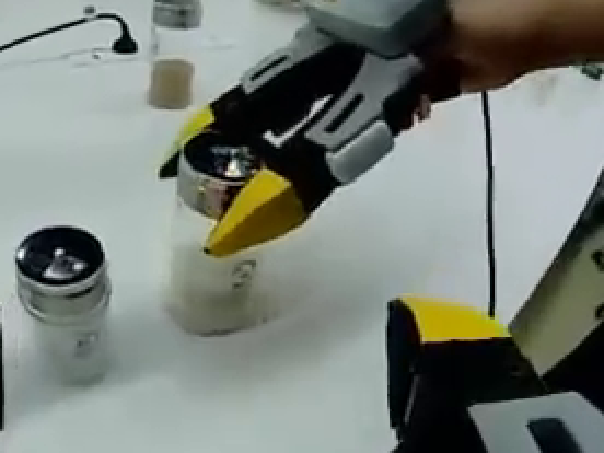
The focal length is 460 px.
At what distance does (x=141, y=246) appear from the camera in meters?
0.328

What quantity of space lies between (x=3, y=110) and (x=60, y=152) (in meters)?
0.109

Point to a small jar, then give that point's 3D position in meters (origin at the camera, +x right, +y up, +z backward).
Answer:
(64,296), at (-0.099, -0.035, -0.180)

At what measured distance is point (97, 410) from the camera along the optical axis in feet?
0.733

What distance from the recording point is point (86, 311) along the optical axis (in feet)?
0.630

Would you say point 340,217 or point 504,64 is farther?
point 340,217

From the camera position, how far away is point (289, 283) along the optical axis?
0.338 metres

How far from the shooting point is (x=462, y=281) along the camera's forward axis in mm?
379

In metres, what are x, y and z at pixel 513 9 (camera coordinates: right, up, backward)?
(0.129, 0.112, -0.226)

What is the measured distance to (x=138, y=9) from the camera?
773mm

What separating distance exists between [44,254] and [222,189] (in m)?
0.090

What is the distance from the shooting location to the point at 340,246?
1.253 feet

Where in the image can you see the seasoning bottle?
(217, 263)

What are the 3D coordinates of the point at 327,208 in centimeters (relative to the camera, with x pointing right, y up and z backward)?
(2.3, 1.5, -41.8)

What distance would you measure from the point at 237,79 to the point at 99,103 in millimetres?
202

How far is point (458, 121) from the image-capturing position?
2.129 feet

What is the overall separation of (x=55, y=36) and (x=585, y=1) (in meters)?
0.694

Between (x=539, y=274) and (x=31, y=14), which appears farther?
(x=31, y=14)

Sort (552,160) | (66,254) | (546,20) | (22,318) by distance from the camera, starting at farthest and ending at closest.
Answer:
(552,160), (22,318), (546,20), (66,254)
